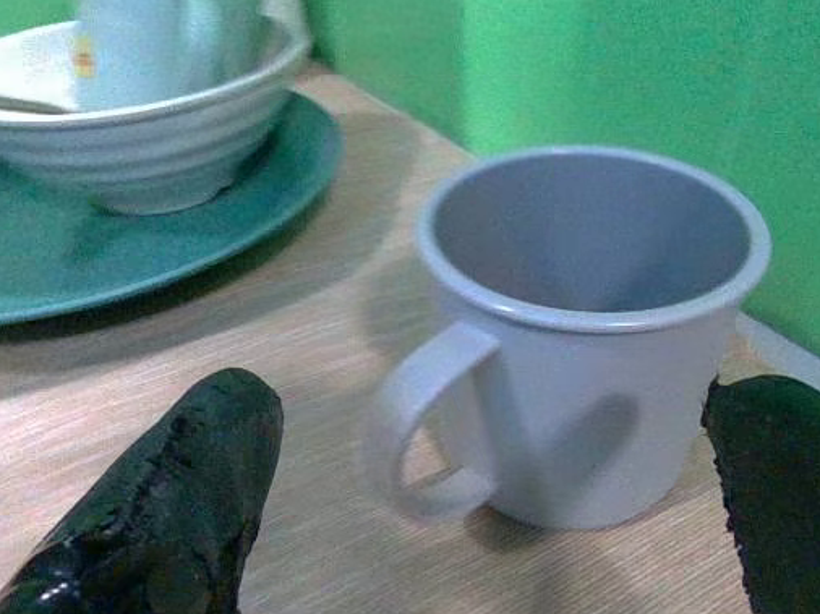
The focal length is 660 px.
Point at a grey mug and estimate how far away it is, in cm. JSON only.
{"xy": [587, 328], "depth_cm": 12.5}
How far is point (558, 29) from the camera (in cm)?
26.0
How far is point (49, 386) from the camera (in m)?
0.216
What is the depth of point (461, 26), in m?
0.310
